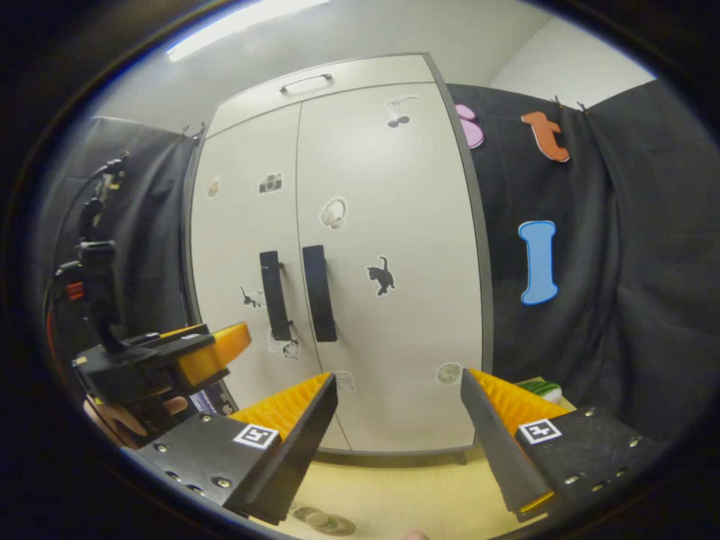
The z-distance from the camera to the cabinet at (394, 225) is 0.317 m.
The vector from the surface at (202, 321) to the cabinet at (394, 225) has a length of 0.407 m.
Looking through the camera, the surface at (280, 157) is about 0.349 m away.
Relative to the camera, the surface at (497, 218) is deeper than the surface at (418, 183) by 0.315 m.
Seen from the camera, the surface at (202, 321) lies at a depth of 0.388 m.
